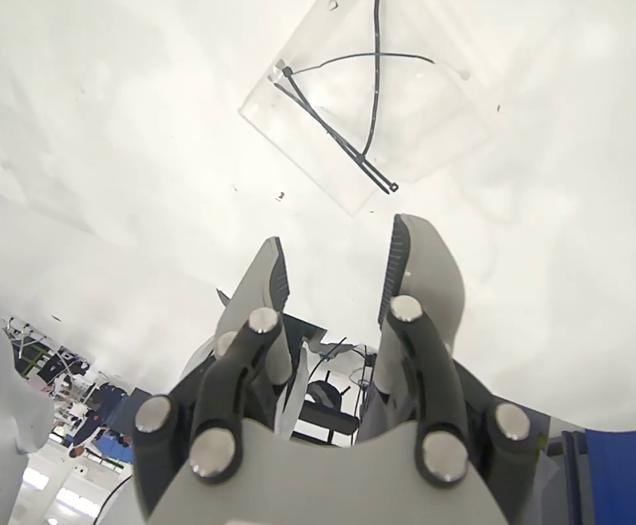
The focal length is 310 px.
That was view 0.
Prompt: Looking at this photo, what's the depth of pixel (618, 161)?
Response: 0.157 m.

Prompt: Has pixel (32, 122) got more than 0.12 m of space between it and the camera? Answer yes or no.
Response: Yes.

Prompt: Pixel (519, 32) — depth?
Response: 0.131 m.

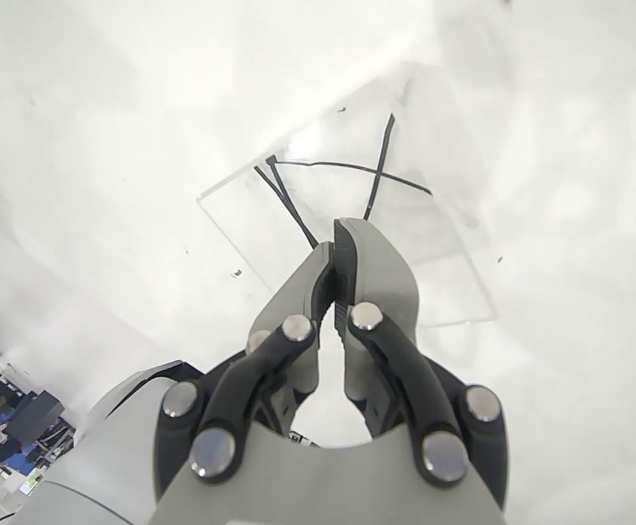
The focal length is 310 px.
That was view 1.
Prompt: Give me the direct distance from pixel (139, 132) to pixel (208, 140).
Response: 0.052 m.

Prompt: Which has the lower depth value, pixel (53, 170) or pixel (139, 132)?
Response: Pixel (139, 132).

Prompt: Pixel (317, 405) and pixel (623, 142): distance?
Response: 0.294 m.

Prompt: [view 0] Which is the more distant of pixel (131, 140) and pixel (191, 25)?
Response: Pixel (131, 140).

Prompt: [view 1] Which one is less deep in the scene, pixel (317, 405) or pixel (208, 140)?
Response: Pixel (208, 140).

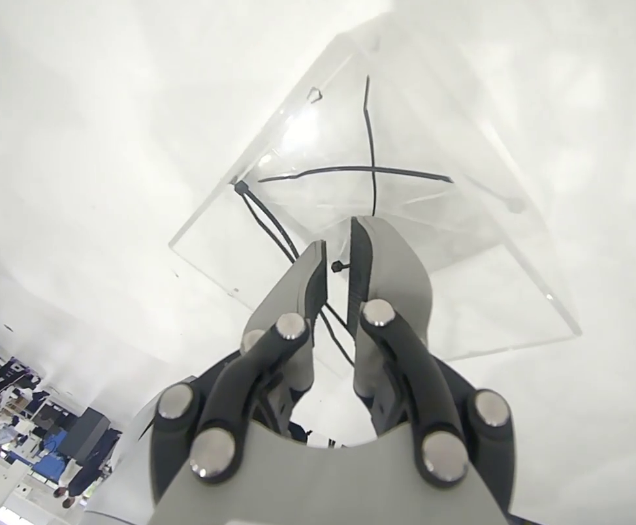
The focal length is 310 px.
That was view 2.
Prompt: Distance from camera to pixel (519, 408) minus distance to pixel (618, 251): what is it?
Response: 0.086 m.

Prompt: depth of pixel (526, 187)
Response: 0.100 m.

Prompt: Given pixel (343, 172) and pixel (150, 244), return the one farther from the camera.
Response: Pixel (150, 244).

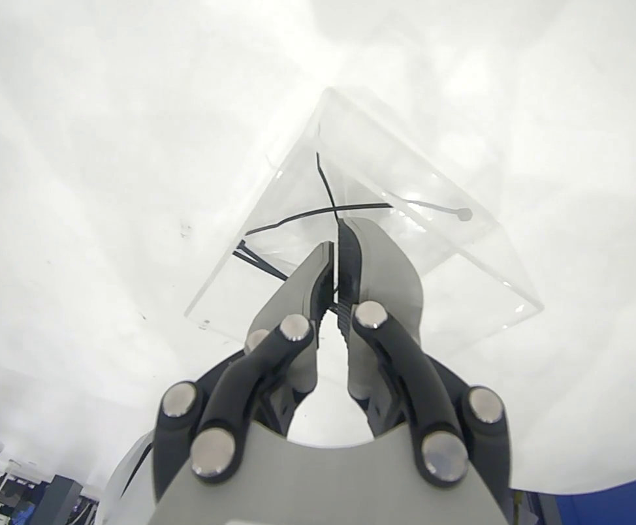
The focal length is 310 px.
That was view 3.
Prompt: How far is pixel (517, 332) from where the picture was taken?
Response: 0.173 m.

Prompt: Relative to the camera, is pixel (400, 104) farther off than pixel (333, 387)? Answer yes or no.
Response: No.

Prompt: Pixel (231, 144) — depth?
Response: 0.120 m.

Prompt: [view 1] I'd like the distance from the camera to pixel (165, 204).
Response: 0.210 m.

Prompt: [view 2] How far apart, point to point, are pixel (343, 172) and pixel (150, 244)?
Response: 0.144 m.

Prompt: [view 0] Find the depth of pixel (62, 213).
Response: 0.405 m.

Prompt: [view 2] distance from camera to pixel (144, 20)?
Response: 0.102 m.

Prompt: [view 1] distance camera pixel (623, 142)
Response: 0.099 m.

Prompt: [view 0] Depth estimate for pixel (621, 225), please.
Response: 0.182 m.

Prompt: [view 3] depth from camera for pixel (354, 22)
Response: 0.087 m.

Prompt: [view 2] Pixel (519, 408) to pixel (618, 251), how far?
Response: 0.129 m.

